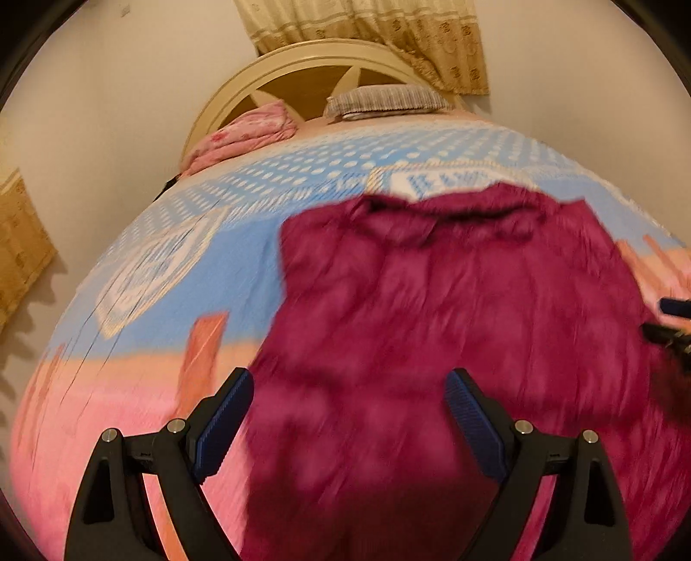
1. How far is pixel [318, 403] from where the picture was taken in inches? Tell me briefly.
Roughly 6.1 inches.
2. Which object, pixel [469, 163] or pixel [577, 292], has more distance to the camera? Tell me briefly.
I think pixel [469, 163].
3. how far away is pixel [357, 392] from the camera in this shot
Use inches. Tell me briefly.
Roughly 6.2 inches from the viewpoint.
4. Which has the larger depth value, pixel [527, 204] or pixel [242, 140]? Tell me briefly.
Pixel [242, 140] is the more distant one.
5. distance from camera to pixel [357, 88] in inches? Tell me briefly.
The camera is 42.4 inches from pixel [357, 88].
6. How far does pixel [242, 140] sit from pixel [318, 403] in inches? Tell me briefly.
That's roughly 49.8 inches.
